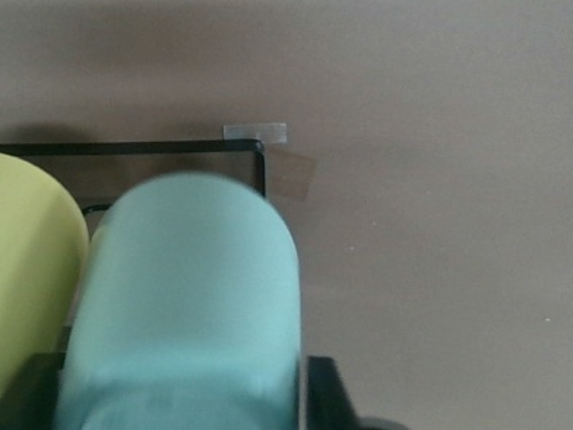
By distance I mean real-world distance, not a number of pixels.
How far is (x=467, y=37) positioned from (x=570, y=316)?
172 mm

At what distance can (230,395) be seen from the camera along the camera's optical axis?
12.3 cm

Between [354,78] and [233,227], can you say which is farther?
[354,78]

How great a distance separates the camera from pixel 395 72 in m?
0.265

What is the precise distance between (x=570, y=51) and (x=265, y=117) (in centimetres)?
14.3

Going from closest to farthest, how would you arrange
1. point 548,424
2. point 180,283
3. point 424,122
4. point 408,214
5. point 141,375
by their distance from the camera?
1. point 141,375
2. point 180,283
3. point 424,122
4. point 408,214
5. point 548,424

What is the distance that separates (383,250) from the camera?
12.07 inches

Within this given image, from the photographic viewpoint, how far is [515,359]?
1.133ft

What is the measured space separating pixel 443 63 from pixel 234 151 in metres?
0.105

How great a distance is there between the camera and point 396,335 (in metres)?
0.331

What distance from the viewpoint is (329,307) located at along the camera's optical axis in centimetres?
32.0

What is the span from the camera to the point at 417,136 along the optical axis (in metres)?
0.280

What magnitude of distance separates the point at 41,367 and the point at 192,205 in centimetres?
6.3

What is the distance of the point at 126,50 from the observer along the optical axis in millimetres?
249

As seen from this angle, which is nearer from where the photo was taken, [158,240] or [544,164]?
[158,240]

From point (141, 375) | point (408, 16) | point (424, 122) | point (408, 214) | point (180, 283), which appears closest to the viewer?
point (141, 375)

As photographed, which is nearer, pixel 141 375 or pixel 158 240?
pixel 141 375

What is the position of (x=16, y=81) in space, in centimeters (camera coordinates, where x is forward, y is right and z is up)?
(25.0, -12.7, 6.3)

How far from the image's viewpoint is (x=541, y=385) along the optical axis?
0.355 meters

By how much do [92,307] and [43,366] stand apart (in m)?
0.020

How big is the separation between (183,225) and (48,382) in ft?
0.180

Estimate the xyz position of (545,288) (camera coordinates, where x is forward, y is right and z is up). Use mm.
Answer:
(325, 139, -39)

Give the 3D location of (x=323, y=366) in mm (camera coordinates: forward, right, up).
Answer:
(149, 9, -38)
